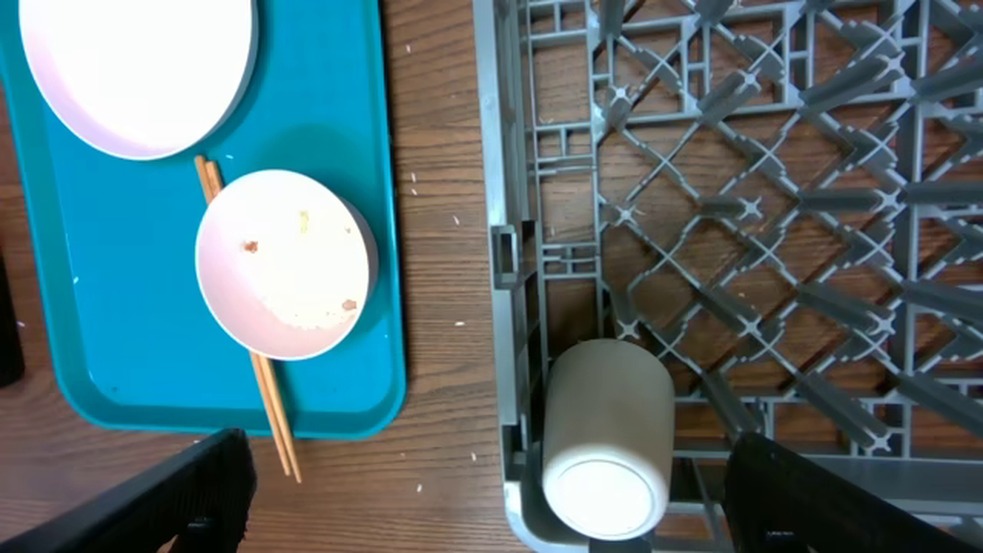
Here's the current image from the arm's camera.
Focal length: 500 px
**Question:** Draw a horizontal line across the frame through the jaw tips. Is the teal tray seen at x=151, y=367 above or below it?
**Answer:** In the frame, the teal tray seen at x=151, y=367 is above the jaw tips.

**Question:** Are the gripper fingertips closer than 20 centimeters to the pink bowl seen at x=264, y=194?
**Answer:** no

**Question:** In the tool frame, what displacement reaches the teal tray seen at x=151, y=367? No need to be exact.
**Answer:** Go 0.27 meters to the left, 0.16 meters down and 0.26 meters forward.

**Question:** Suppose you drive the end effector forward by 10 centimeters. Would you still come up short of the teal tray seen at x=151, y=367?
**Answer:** yes

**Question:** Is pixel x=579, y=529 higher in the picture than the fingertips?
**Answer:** No.

